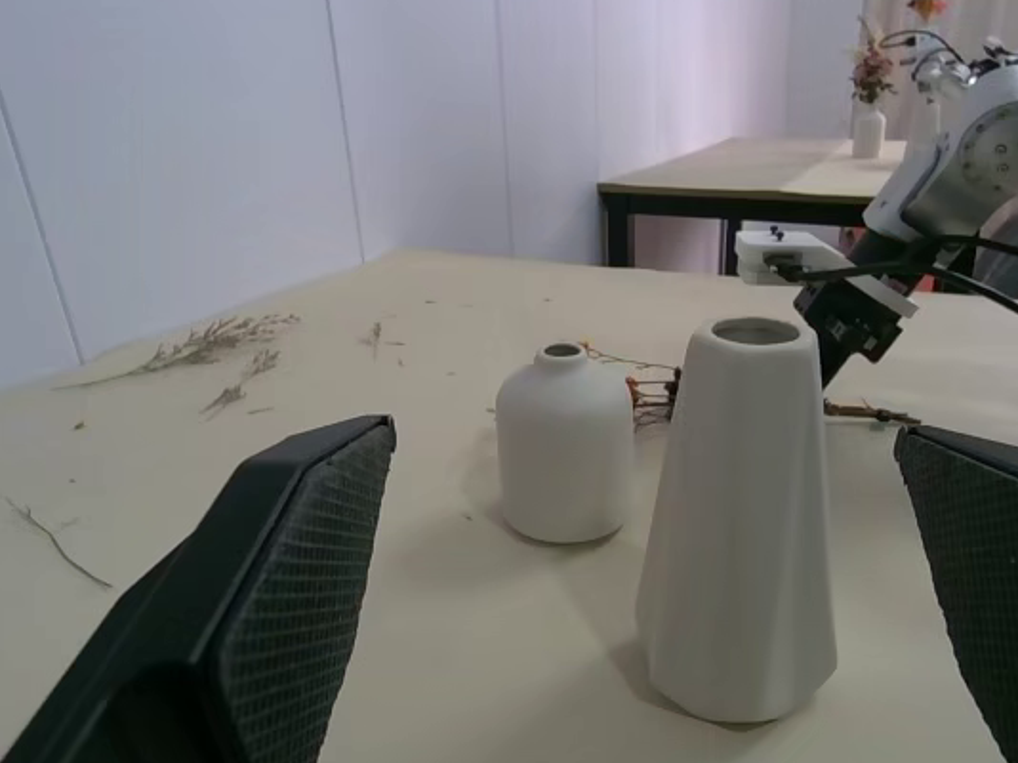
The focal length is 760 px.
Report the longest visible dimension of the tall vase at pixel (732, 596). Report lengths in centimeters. 14.0
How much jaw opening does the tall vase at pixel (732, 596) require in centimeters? 6.0
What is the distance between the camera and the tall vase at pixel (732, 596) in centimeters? 25.1
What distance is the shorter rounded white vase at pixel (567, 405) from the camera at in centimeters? 35.6
